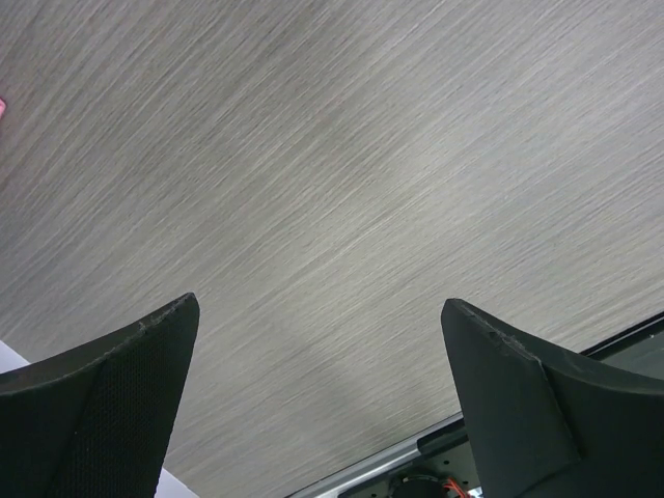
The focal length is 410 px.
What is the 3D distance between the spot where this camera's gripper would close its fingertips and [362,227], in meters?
0.211

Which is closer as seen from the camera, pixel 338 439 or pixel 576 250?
pixel 576 250

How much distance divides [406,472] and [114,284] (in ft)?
1.238

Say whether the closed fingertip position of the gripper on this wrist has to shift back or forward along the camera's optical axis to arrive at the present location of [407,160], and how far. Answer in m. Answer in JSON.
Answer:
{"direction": "forward", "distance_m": 0.179}

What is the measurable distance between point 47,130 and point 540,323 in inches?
18.48

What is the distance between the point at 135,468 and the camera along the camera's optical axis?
0.097m

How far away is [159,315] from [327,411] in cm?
36.9

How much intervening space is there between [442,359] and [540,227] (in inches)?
6.22

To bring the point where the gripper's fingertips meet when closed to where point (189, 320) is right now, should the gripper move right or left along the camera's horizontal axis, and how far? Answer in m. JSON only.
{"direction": "left", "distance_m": 0.045}

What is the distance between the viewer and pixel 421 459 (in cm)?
46.0

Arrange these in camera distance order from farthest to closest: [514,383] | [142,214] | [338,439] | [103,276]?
[338,439], [103,276], [142,214], [514,383]

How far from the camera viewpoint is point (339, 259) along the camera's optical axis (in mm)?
369

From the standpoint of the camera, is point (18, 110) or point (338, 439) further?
point (338, 439)

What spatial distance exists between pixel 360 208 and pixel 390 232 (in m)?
0.035

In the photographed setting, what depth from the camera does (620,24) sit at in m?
0.279

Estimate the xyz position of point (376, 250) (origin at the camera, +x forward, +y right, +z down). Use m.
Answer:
(0.363, 0.038, -0.001)

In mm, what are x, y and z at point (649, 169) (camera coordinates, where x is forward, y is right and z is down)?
(318, 250, -64)

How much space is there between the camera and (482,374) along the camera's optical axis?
111 millimetres

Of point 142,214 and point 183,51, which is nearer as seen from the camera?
point 183,51

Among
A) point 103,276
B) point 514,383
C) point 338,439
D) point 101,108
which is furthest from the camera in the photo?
point 338,439

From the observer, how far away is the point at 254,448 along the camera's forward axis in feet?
1.574

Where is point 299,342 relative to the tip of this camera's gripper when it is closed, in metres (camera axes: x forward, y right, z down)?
(0.261, -0.031, 0.074)

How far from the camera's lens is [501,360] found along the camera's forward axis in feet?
0.325

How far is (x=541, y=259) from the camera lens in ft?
1.167

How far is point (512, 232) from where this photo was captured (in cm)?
34.7

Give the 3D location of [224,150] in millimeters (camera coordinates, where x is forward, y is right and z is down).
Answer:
(335, -89, -83)

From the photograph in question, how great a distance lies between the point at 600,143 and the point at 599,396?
0.316 meters
